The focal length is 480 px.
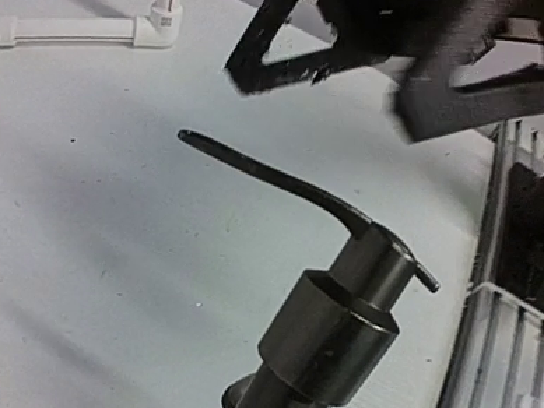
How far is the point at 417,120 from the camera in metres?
0.100

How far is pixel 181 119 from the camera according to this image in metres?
0.429

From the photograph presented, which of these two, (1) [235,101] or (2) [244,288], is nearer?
(2) [244,288]

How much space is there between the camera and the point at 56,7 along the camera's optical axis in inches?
19.62

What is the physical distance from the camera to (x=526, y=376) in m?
0.345

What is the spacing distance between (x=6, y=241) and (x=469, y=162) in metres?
0.481

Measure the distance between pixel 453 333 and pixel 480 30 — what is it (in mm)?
325

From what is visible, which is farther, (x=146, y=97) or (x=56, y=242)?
(x=146, y=97)

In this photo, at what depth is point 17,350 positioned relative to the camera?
260 mm

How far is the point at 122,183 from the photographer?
36.5 centimetres

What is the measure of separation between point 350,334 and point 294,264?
25.9 centimetres

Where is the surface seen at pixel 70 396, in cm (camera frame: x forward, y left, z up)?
(25.4, 12.2, -11.4)

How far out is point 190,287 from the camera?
12.83 inches

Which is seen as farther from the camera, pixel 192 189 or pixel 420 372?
pixel 192 189

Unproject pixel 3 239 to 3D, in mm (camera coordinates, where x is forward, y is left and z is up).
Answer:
(304, 192, -22)

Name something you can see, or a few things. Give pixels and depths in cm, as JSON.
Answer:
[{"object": "dark grey-black metal faucet", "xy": [330, 337], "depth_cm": 10.4}]

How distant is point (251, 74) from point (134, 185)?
0.724 feet

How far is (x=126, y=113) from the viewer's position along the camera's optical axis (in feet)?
1.363
